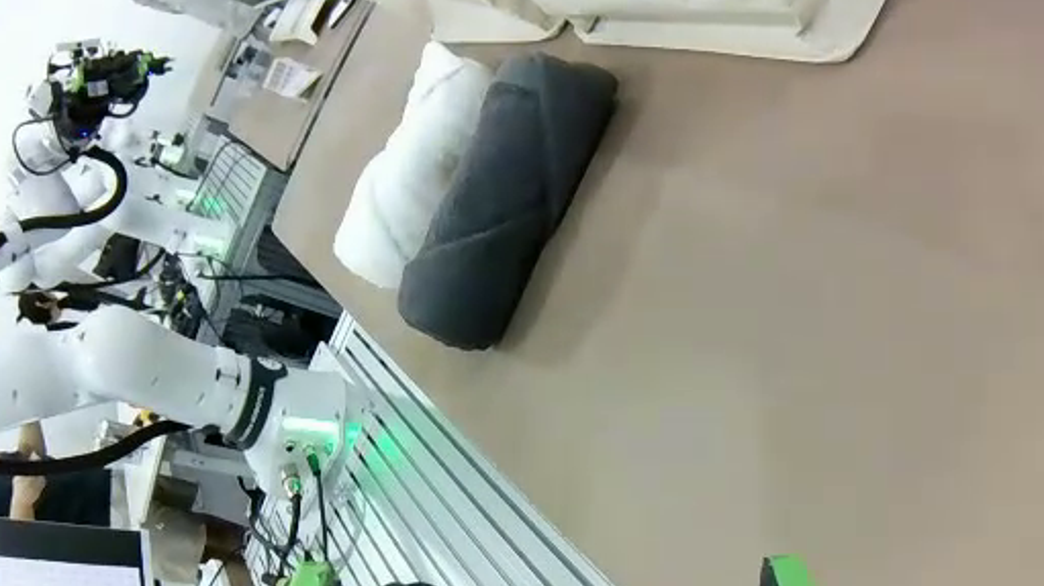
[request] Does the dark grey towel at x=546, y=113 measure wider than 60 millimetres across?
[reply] yes
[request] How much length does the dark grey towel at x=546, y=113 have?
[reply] At its longest, the dark grey towel at x=546, y=113 measures roughly 209 millimetres.
